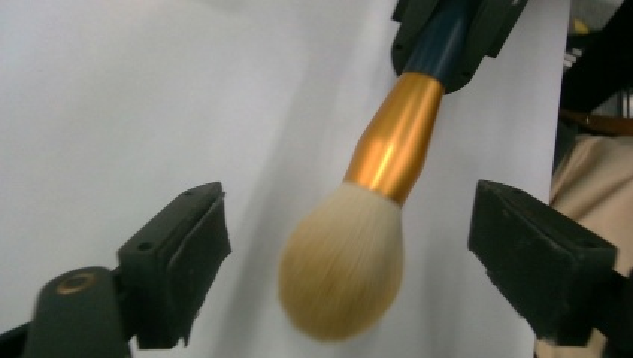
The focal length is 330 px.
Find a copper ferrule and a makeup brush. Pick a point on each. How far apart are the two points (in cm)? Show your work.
Copper ferrule: at (391, 146), depth: about 10.8 cm
Makeup brush: at (344, 252), depth: about 9.6 cm
Gap across the image: about 3.7 cm
Depth gap = 10.8 - 9.6 = 1.2 cm
Distance = sqrt(gap across the image^2 + depth gap^2) = sqrt(3.7^2 + 1.2^2) = 3.9 cm
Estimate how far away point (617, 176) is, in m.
0.256
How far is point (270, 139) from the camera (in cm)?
16.5
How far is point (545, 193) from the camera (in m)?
0.182
